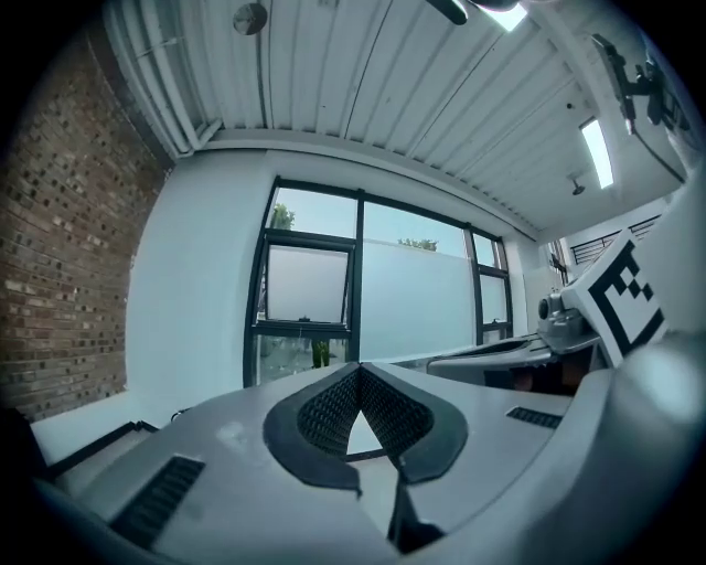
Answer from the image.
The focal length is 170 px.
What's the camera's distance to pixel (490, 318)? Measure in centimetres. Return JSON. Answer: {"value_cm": 204.9}
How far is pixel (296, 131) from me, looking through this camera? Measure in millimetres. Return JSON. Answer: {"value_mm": 1247}
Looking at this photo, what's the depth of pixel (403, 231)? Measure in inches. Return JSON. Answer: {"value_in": 75.1}
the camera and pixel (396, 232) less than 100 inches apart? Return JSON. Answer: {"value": true}
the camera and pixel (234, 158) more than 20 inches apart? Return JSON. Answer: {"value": true}
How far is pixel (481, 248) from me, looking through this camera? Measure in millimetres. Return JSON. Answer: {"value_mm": 2291}
